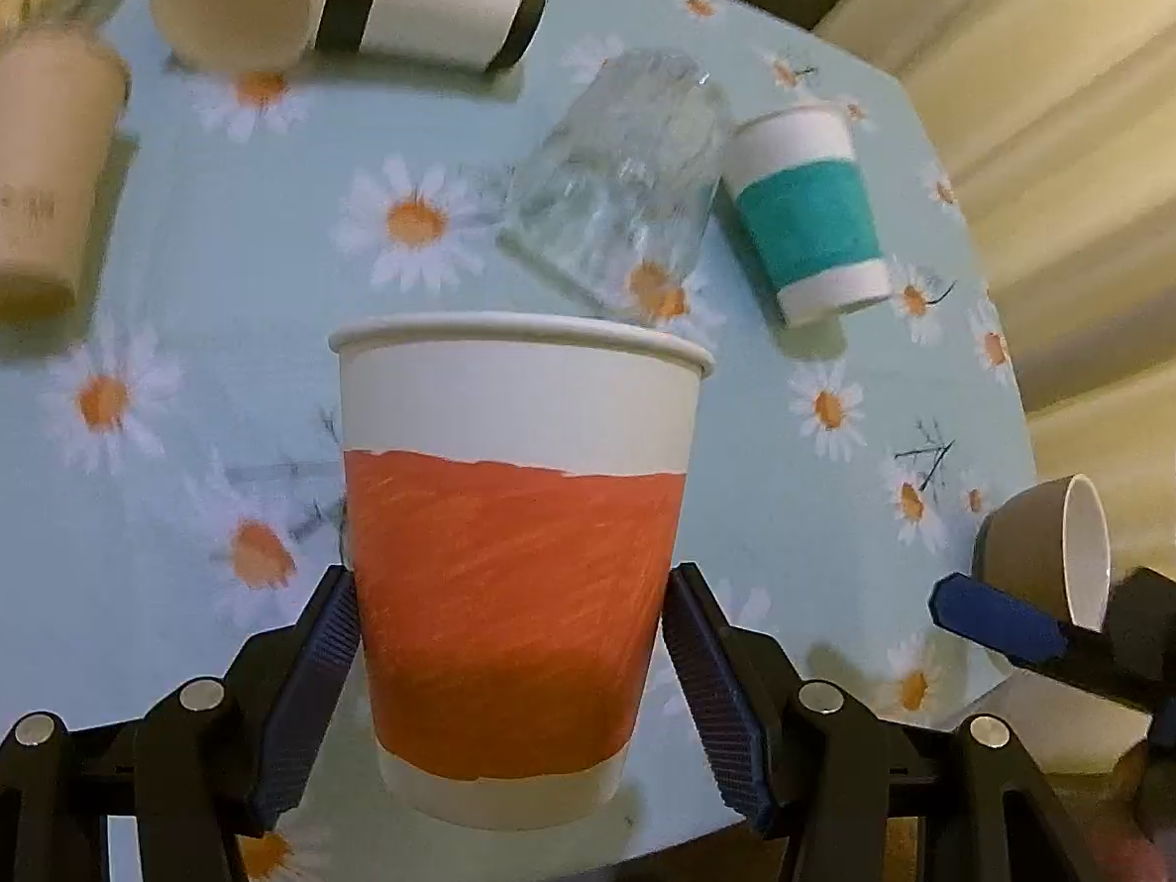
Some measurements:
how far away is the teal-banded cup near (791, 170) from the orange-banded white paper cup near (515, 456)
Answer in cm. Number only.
21.6

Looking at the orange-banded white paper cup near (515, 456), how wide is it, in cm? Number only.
5.4

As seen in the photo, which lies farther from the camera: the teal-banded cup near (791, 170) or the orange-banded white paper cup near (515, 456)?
teal-banded cup

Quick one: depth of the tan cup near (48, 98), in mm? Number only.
131

